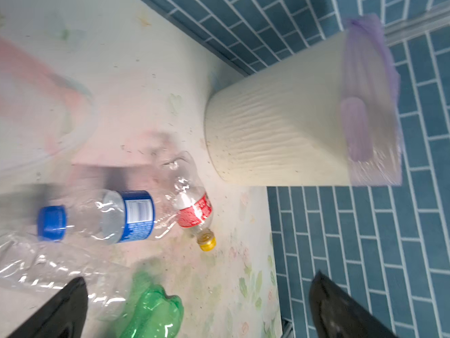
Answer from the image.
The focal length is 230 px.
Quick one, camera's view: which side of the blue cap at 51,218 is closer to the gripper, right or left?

right

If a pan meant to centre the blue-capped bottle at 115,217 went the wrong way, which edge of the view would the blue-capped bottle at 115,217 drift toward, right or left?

left

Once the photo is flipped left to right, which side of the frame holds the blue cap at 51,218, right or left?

right

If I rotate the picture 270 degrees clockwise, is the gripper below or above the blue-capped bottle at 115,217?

above

